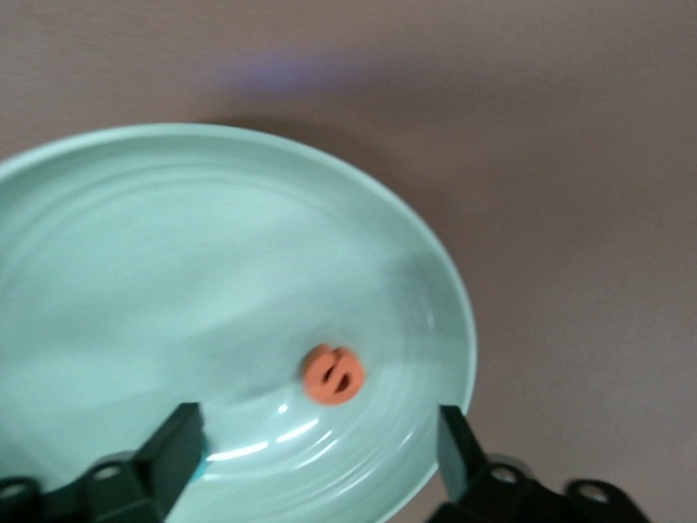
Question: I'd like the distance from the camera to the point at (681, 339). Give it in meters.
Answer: 0.215m

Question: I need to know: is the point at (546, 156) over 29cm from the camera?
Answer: no

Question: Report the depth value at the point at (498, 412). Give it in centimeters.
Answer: 21.3cm

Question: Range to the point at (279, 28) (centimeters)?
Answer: 13.3cm

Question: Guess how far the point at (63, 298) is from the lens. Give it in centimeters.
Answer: 14.7cm

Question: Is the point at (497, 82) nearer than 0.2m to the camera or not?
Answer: yes

